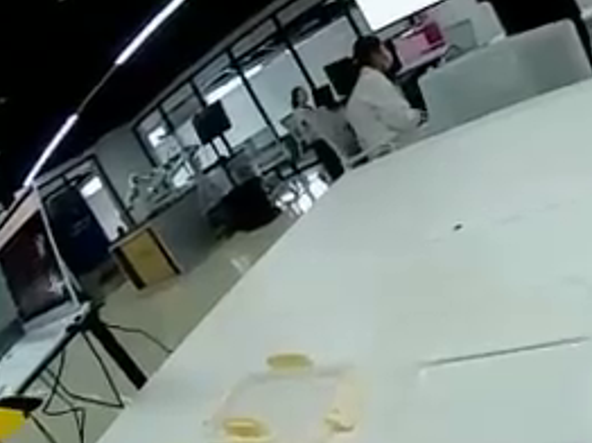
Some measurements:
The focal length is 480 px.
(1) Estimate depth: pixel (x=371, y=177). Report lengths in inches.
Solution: Roughly 45.4 in.
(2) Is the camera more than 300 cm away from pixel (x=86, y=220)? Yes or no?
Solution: Yes
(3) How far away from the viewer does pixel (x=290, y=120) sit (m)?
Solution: Estimated at 5.340 m.
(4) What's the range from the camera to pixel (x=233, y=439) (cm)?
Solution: Roughly 43.7 cm.
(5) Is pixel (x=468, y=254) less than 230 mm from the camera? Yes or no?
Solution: No
